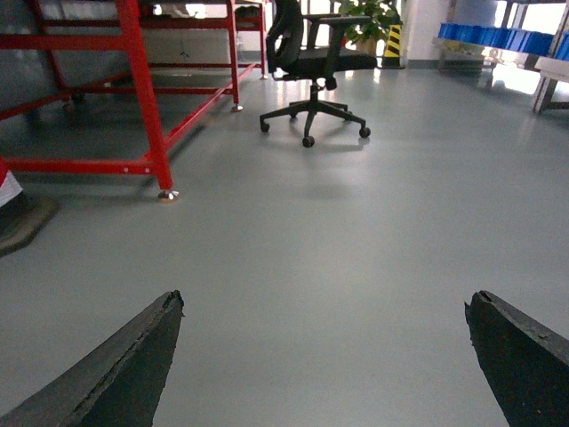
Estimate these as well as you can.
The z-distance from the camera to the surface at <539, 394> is 7.4 cm.
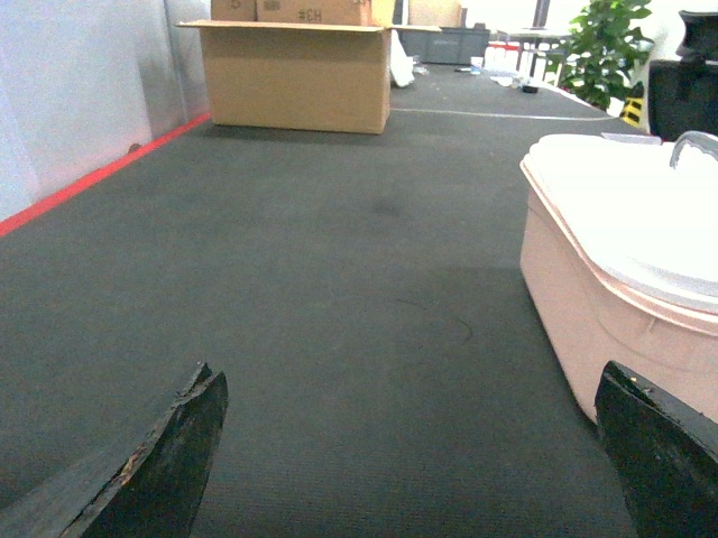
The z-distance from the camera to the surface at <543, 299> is 45.0 cm.
